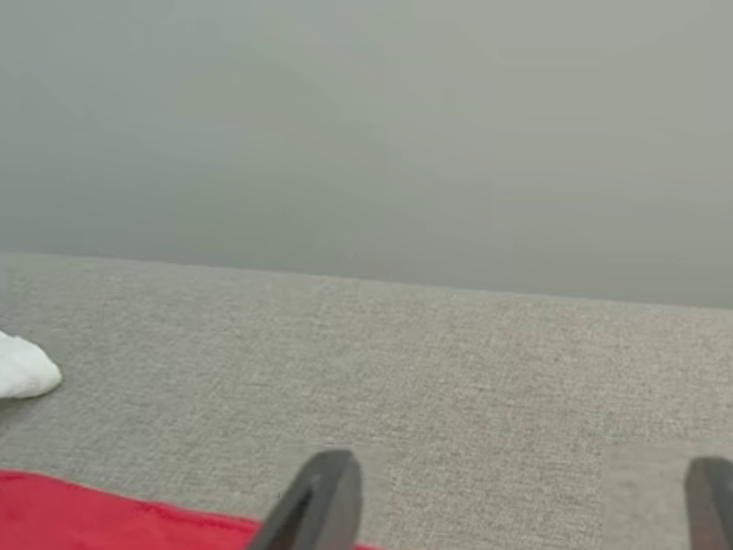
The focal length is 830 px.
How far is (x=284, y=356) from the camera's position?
367 millimetres

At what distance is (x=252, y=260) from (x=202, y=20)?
194 millimetres

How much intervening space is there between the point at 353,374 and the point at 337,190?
1.044ft

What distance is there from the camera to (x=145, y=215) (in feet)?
2.433

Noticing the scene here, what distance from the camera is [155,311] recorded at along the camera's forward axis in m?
0.416

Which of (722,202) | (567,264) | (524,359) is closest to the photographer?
(524,359)

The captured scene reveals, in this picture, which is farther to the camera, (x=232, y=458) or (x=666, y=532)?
(x=232, y=458)

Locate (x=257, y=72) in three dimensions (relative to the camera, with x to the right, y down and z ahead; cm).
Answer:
(-7.3, -13.8, 62.0)

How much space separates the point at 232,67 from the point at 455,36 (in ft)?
0.554

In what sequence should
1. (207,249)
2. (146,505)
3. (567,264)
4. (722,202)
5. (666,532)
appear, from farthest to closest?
(207,249), (567,264), (722,202), (146,505), (666,532)

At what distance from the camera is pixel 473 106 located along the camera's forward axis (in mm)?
568

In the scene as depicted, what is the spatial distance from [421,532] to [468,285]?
39.4 cm

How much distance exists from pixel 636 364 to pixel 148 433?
0.199 metres

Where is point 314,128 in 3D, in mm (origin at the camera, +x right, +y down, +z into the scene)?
(-35, -103, 626)

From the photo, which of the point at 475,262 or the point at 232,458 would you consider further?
the point at 475,262

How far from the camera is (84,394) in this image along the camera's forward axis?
0.353 metres

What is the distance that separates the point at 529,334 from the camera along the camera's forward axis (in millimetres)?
370

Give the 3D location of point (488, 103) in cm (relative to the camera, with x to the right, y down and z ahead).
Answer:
(8.2, -11.3, 56.3)

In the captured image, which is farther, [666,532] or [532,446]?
[532,446]

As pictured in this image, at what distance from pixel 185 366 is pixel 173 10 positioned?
13.28 inches

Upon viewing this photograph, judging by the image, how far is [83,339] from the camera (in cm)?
39.4

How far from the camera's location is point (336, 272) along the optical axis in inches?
27.20

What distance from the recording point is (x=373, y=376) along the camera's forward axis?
345 mm
